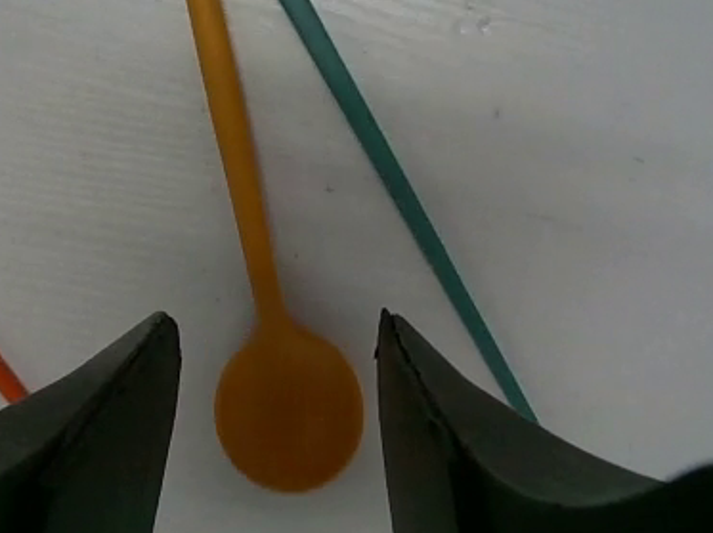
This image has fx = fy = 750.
Pixel (413, 486) has a depth from the camera of 10.2 centimetres.
Pixel (228, 176) is at a depth of 19.8 centimetres.
Taking depth into account, pixel (476, 218) and pixel (440, 486) are 13.7 centimetres apart.
Measured in 3D, the distance from pixel (35, 132) to pixel (413, 486) is 14.7 centimetres.
The distance of pixel (692, 256) from pixel (121, 218) is about 16.2 centimetres.
In camera coordinates, pixel (440, 486) has a depth of 8.2 centimetres.
